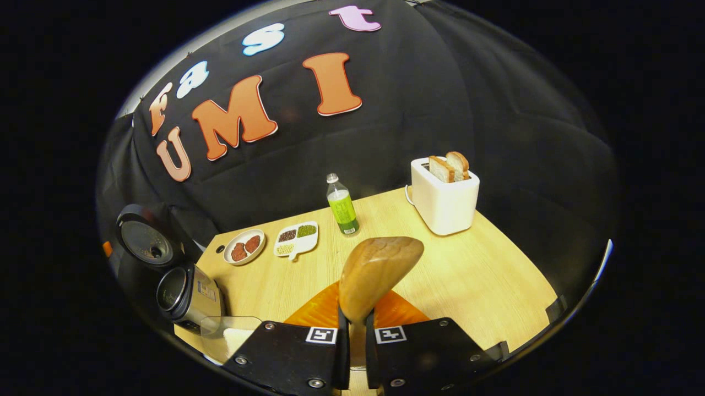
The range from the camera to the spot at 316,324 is 7.5 centimeters.
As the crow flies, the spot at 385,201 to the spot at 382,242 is 59.3 centimeters.
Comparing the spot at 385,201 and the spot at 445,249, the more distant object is the spot at 385,201.
